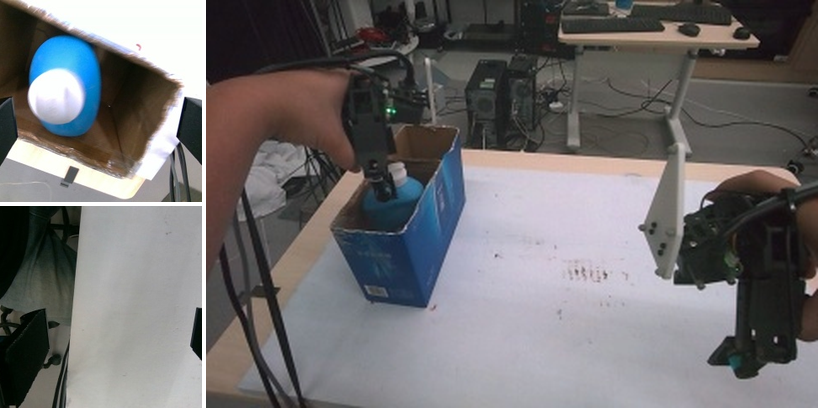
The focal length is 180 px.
Operator: Say which is more distant from the camera: the bottle at (64,103) or the box at (151,113).
Robot: The box
Operator: Give me the direct distance from the box at (151,113) to the bottle at (64,103). [centimeters]
Robot: 9.8cm
Operator: which is nearer, point (126,18) or point (23,18)
Robot: Point (23,18)
